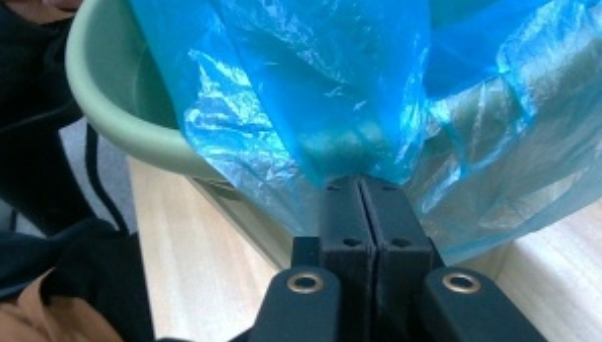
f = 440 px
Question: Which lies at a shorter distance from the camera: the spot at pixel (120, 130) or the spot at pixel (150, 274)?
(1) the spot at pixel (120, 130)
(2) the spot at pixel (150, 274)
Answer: (1)

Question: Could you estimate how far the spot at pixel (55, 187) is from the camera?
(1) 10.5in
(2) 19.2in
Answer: (2)

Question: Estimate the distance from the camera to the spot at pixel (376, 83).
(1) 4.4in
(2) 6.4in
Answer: (1)

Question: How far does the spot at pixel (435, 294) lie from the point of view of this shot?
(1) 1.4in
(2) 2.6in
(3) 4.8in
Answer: (2)

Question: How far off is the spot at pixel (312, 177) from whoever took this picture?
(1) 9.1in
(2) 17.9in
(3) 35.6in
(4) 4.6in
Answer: (4)

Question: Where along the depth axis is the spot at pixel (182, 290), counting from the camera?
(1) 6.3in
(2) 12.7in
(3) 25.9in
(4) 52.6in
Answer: (2)

